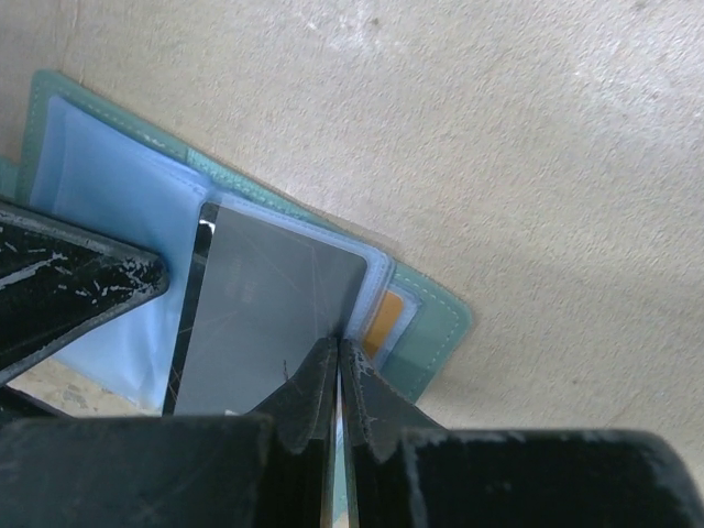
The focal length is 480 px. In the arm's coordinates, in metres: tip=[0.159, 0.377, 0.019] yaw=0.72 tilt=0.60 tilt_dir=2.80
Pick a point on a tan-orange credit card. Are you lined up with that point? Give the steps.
Tan-orange credit card: at (391, 305)
Where the gripper would land, going straight down: (350, 341)
Error right in the image ≈ 0.013 m
Error up in the image ≈ 0.015 m
Image right, in the arm's axes = (cos(yaw), sin(yaw)) = (cos(0.72), sin(0.72)) = (0.752, 0.659)
Image up, in the arm's axes = (-sin(yaw), cos(yaw)) = (-0.659, 0.752)
Move = error right × image right + error up × image up = 0.013 × (0.752, 0.659) + 0.015 × (-0.659, 0.752) = (0.000, 0.020) m
Goal = tip + move = (0.159, 0.377) + (0.000, 0.020) = (0.159, 0.397) m
Length of the move = √(0.000² + 0.020²) = 0.02000 m
Lined up (within 0.02 m)? 0.02000 ≥ 0.02, so no
